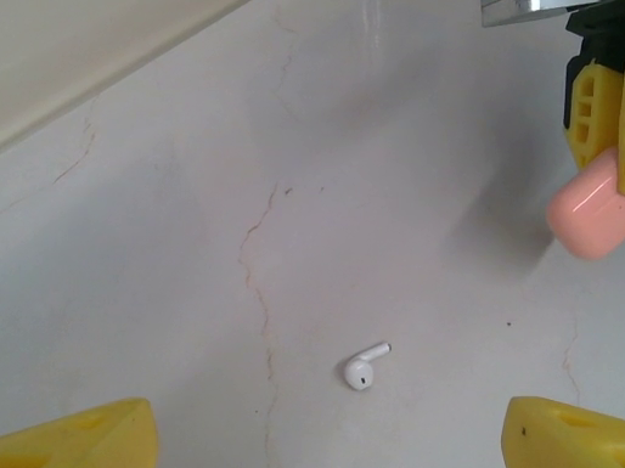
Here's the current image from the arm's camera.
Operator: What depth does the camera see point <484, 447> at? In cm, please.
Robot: 23.6 centimeters
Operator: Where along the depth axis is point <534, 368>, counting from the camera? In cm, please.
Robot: 25.9 centimeters
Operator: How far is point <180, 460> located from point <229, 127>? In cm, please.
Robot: 26.0 centimeters
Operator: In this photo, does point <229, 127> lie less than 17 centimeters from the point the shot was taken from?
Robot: nope
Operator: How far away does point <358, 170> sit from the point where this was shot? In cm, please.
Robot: 36.1 centimeters
